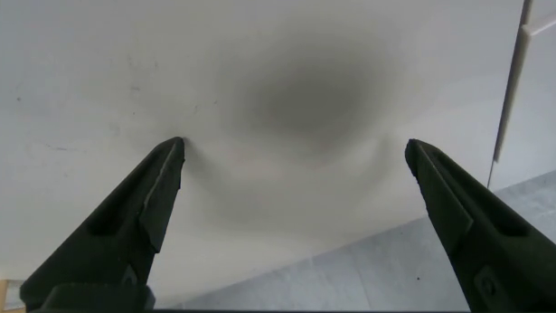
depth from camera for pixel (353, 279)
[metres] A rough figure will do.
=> 0.70
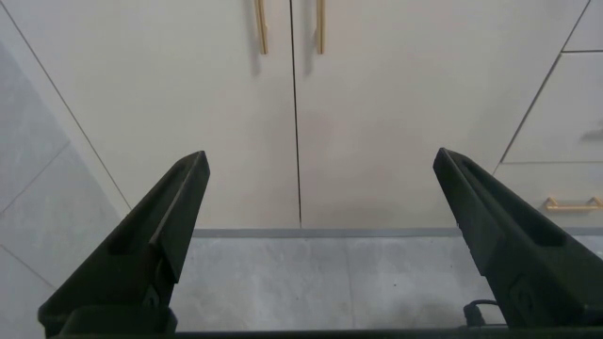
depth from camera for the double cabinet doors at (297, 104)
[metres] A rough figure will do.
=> 0.53
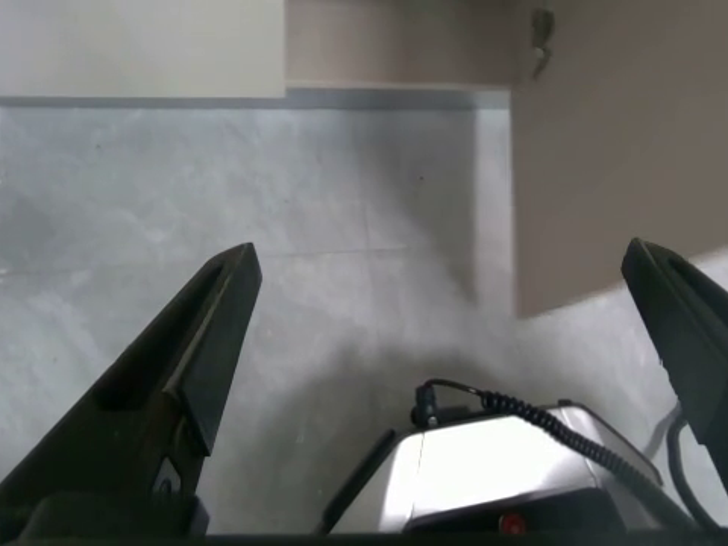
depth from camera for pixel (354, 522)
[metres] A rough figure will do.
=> 0.54
